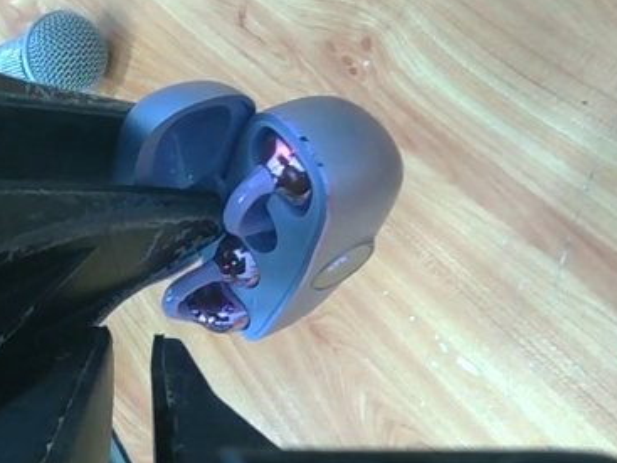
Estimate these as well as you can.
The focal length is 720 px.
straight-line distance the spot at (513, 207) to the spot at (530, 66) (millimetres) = 44
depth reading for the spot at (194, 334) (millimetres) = 374
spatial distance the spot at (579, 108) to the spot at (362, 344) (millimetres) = 116
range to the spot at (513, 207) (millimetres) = 250
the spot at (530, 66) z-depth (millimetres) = 245
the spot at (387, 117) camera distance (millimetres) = 284
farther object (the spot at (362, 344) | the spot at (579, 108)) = spot at (362, 344)
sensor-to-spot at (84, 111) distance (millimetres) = 138
